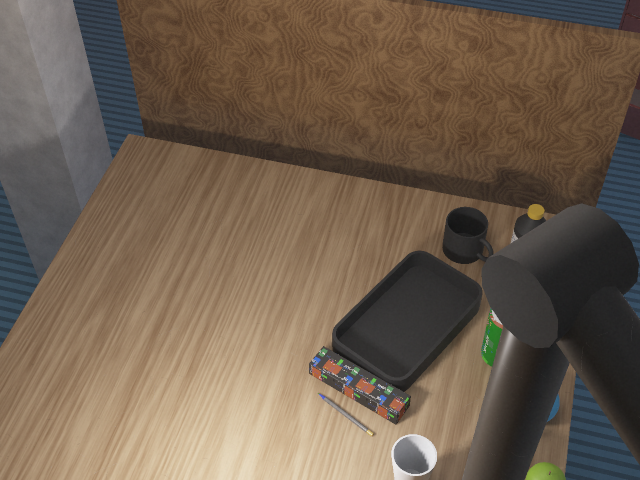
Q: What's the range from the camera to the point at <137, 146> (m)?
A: 2.12
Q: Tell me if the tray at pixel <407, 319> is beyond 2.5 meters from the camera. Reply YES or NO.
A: NO
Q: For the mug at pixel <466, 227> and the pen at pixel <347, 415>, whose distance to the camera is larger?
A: mug
